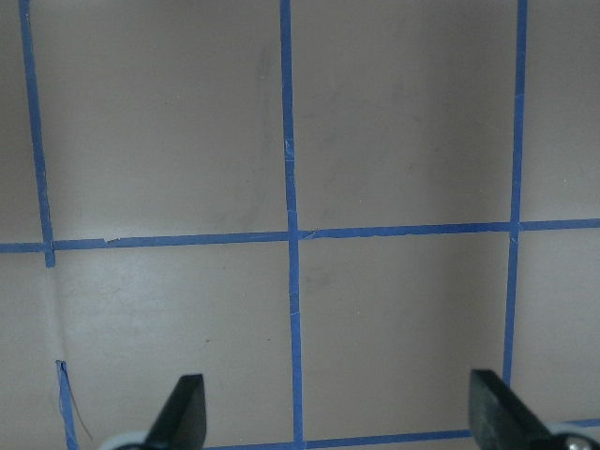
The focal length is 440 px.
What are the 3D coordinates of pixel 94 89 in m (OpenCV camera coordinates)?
(-0.199, -0.130, 0.418)

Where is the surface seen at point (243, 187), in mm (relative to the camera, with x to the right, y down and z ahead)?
(-60, -39, 442)

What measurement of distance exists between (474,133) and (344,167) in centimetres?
14.0

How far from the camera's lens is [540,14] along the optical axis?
43.6 centimetres

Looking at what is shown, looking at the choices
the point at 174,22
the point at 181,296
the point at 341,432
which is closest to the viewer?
the point at 174,22

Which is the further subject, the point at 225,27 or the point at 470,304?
the point at 470,304

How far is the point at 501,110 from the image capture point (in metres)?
0.448

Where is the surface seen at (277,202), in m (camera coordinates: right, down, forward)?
(-0.026, -0.024, 0.447)

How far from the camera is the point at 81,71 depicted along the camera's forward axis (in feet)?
1.359

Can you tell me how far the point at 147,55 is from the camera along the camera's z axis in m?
0.416

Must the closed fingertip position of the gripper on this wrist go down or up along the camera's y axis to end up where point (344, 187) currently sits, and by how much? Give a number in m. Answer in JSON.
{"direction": "up", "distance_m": 0.097}

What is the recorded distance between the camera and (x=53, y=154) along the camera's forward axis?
42.4 centimetres

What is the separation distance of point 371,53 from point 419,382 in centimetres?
35.6

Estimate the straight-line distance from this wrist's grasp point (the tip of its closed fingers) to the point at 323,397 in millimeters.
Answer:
351

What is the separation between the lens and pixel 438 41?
433 mm

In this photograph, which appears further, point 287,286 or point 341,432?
point 341,432

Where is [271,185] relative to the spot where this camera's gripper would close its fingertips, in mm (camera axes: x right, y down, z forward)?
(-43, -98, 284)

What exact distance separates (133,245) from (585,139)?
19.08 inches

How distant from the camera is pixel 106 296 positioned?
0.450 metres

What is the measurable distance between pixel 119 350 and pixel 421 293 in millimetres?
327

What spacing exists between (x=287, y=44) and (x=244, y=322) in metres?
0.287

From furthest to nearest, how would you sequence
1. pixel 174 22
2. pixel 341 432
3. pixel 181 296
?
1. pixel 341 432
2. pixel 181 296
3. pixel 174 22

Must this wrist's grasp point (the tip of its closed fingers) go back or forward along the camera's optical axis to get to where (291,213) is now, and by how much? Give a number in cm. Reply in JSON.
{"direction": "forward", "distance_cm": 29.0}

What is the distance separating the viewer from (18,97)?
414 mm

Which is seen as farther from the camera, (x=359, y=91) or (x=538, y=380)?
(x=538, y=380)

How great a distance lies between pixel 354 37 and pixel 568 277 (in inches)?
13.72

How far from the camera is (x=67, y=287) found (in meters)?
0.445
